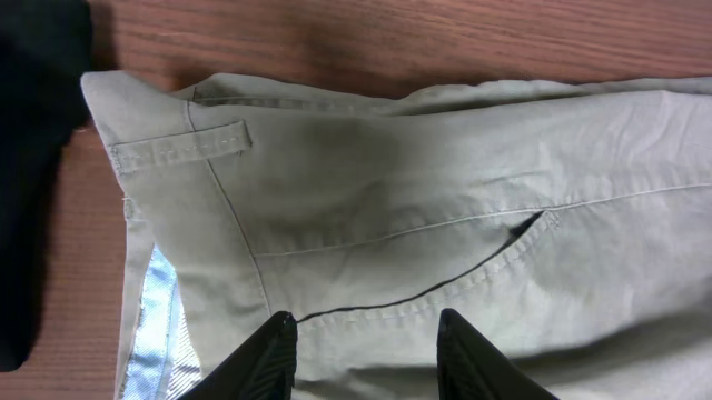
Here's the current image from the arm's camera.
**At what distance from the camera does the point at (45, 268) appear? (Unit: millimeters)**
I'd estimate 176 millimeters.

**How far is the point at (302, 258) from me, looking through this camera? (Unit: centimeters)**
Estimated at 16.9 centimeters.

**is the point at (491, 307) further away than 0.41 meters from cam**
no

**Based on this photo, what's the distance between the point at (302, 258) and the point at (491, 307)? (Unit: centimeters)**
They're about 11.2 centimeters apart.

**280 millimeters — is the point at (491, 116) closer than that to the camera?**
yes

